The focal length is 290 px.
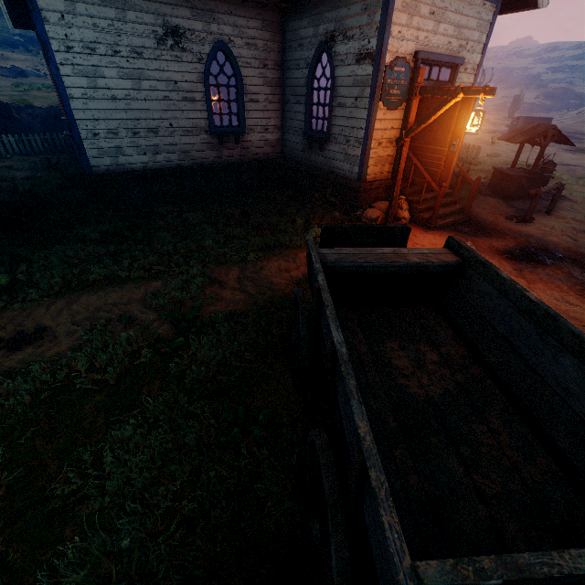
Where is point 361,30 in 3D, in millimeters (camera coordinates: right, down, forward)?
(1543, -5855, 6539)

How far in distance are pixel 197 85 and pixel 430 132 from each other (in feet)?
20.8

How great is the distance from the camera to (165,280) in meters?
5.33

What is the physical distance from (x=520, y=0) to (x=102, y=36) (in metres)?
10.3

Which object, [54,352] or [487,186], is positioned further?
[487,186]

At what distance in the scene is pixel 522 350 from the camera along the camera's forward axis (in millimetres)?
2248

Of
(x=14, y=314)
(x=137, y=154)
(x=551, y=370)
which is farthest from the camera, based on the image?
(x=137, y=154)

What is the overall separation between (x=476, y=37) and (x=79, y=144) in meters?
10.5

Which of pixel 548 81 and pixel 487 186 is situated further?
pixel 548 81

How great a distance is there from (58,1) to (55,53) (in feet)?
3.07

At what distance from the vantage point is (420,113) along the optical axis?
7.26m

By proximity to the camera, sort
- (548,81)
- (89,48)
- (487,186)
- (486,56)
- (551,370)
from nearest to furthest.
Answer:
1. (551,370)
2. (89,48)
3. (487,186)
4. (548,81)
5. (486,56)

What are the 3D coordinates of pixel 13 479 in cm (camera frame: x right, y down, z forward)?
(-242, 162, 254)

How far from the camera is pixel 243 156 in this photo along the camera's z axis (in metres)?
9.75

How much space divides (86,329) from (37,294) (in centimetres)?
148

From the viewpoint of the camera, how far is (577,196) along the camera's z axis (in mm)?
11031

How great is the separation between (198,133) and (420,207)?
22.1 feet

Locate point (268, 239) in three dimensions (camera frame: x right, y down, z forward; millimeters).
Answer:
(-546, -1184, 6590)

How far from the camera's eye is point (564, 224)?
27.6ft

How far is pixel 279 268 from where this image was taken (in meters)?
5.84

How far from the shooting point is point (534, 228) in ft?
26.6

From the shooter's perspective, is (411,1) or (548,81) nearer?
(411,1)

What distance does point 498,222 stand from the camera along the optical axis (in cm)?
841
